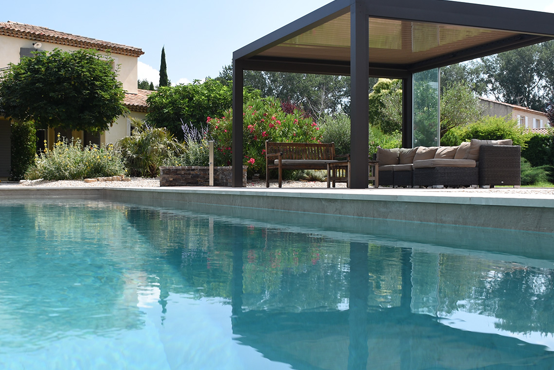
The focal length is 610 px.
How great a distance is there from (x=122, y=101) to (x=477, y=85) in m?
25.3

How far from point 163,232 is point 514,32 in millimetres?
6868

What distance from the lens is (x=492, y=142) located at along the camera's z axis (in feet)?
34.4

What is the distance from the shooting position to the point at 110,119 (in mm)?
19208

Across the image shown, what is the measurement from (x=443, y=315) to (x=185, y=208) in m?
7.37

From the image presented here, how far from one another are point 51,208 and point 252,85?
2918 centimetres

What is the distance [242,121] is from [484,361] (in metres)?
9.90

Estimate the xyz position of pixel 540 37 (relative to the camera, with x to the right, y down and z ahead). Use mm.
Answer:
(4129, -2325, 9952)

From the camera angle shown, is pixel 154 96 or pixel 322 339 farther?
pixel 154 96

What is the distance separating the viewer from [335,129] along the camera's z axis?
1452cm

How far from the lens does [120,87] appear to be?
64.5 feet

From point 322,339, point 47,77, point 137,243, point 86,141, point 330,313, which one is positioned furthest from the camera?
point 86,141

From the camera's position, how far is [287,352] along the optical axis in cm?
185

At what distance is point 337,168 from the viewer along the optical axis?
10096mm

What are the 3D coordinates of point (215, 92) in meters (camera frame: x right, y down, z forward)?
(-2.26, -3.39, 22.16)

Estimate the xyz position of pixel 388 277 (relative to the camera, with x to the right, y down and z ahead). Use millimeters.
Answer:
(581, 484, 3240)

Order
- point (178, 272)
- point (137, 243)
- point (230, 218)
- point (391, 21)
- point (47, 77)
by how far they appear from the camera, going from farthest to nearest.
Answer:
point (47, 77)
point (391, 21)
point (230, 218)
point (137, 243)
point (178, 272)

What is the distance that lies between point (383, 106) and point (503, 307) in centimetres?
2127

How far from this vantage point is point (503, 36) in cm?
1050

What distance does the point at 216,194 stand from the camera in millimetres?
8932

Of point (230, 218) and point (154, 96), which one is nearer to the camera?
point (230, 218)

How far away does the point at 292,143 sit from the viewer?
1089cm

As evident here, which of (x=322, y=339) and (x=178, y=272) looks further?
(x=178, y=272)
